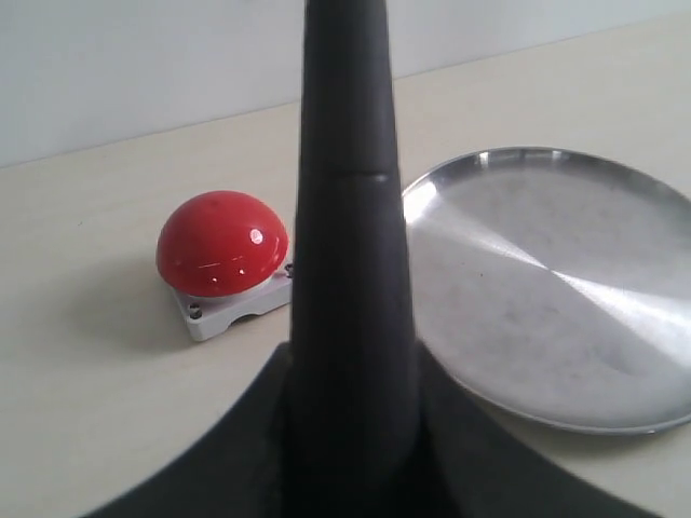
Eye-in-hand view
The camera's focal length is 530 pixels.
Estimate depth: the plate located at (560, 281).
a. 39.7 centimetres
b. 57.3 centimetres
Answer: a
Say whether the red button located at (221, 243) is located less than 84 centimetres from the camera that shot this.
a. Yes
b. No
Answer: a
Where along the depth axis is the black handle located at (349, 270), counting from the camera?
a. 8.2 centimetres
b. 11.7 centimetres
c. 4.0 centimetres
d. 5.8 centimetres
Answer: a
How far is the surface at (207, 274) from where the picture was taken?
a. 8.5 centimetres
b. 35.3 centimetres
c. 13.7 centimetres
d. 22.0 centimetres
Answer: b
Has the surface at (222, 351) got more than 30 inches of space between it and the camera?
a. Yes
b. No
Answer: b
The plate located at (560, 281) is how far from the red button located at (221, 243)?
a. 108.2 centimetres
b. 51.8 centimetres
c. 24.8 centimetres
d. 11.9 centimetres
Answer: c
